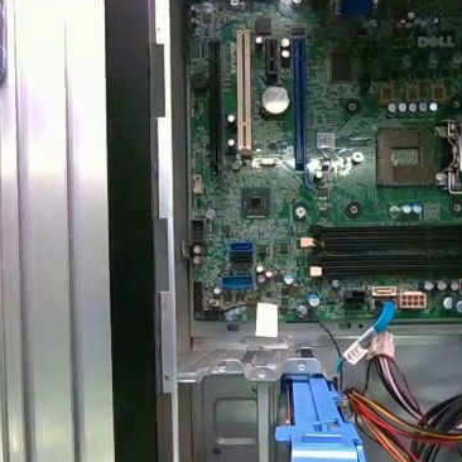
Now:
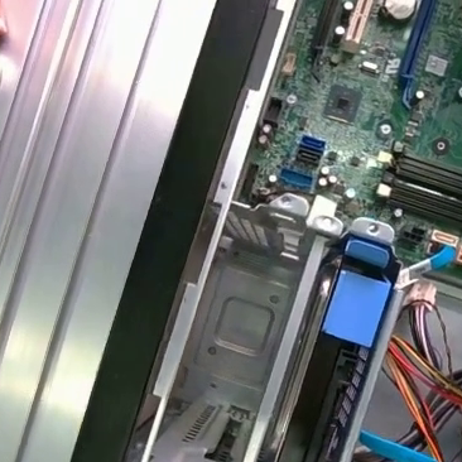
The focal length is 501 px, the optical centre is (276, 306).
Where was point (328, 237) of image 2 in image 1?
[268, 382]
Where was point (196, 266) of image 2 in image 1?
[167, 450]
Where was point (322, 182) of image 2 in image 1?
[261, 279]
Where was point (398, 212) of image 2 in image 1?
[335, 283]
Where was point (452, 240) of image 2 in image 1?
[391, 290]
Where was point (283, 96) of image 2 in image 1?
[202, 213]
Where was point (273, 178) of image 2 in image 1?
[217, 290]
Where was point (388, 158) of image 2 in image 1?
[310, 242]
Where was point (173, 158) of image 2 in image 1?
[118, 372]
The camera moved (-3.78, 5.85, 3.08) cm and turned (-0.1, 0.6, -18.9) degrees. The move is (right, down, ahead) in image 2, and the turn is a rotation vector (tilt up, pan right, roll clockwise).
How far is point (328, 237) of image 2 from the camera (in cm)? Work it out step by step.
In image 1: (268, 382)
Lens distortion: small
Corrected for the turn = (268, 382) rotated by (0.1, -0.6, 18.9) degrees = (239, 374)
Disparity in y = 374 - 237 = 137 px
Pixels from centre = 374 - 306 = 68 px
Depth = (focal length · move down - pixels from centre · move ahead) / disparity = (501 · 5.85 - 68 · 3.08) / 137 = (2930.85 - 209.44) / 137 = 2721.41 / 137 = 19.9 cm
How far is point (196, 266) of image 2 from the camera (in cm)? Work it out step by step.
In image 1: (167, 450)
Lens distortion: small
Corrected for the turn = (167, 450) rotated by (0.1, -0.6, 18.9) degrees = (121, 405)
Disparity in y = 405 - 266 = 139 px
Pixels from centre = 405 - 306 = 99 px
Depth = (focal length · move down - pixels from centre · move ahead) / disparity = (501 · 5.85 - 99 · 3.08) / 139 = (2930.85 - 304.92) / 139 = 2625.93 / 139 = 18.9 cm
